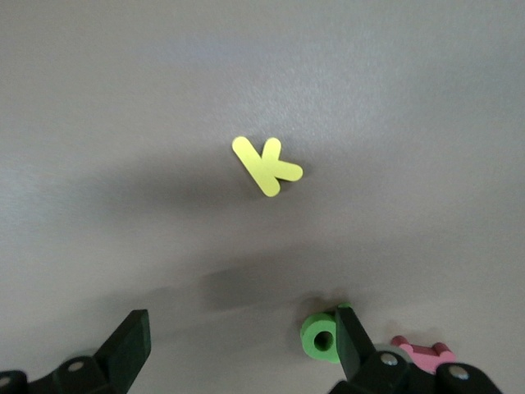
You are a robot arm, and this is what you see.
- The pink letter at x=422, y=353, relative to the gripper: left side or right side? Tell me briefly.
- Compared with the jaws, the pink letter at x=422, y=353 is off to the right.
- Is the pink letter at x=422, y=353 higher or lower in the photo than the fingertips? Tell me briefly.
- The pink letter at x=422, y=353 is lower in the photo.
